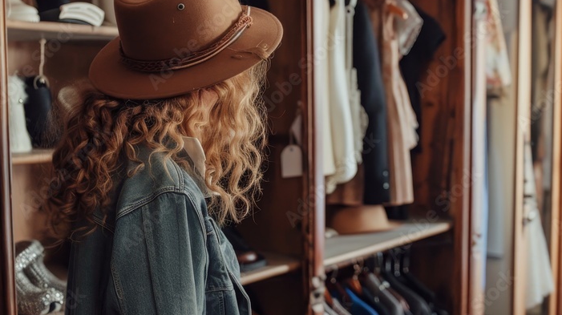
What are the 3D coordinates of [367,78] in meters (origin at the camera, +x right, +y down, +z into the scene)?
(0.27, -0.24, 2.05)

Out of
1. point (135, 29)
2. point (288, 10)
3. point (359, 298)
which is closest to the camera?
point (135, 29)

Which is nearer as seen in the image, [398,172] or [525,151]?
[398,172]

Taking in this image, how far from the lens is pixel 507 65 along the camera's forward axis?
2.51 m

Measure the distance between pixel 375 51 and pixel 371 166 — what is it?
0.36 meters

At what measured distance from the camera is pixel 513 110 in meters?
2.51

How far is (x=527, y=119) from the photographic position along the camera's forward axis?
259 cm

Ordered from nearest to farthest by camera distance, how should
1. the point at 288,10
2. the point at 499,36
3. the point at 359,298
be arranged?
the point at 288,10 → the point at 359,298 → the point at 499,36

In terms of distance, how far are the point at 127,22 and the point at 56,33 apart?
0.50m

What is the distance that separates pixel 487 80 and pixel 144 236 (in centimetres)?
186

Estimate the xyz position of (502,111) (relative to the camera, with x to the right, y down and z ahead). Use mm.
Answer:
(840, -177, 2553)

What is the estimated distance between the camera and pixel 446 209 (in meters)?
2.34

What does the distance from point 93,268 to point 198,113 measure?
312 mm

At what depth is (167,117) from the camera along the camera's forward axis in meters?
1.09

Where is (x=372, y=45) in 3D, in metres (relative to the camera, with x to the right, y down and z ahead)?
(0.28, -0.35, 2.05)

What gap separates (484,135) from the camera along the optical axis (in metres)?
2.54

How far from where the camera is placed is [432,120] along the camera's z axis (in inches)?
92.6

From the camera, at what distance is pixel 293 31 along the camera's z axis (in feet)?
5.65

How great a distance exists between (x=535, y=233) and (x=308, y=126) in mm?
1473

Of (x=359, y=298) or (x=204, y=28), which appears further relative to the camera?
(x=359, y=298)

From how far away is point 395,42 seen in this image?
2.17 metres

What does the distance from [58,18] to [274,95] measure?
597 millimetres

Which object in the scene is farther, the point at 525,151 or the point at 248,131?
the point at 525,151
